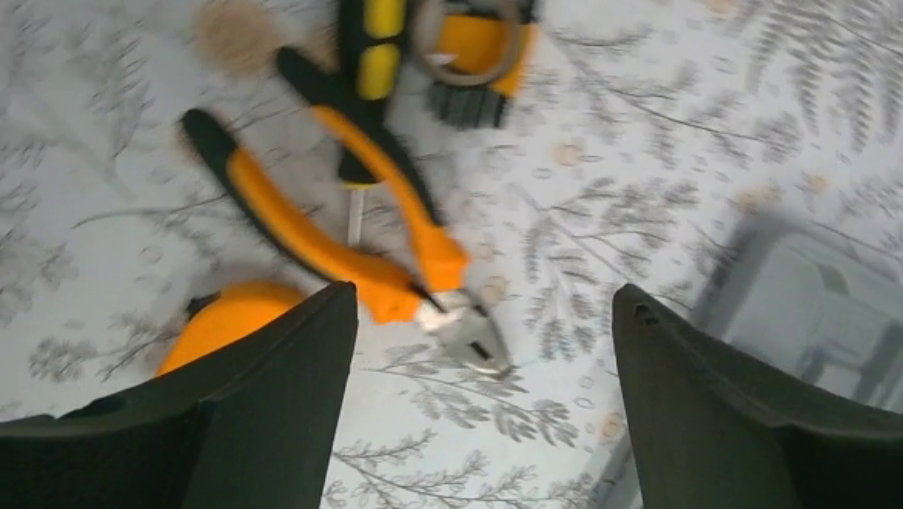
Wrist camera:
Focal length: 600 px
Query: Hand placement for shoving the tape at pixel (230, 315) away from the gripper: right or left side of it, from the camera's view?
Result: right
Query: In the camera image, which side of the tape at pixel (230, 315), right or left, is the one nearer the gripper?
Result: right
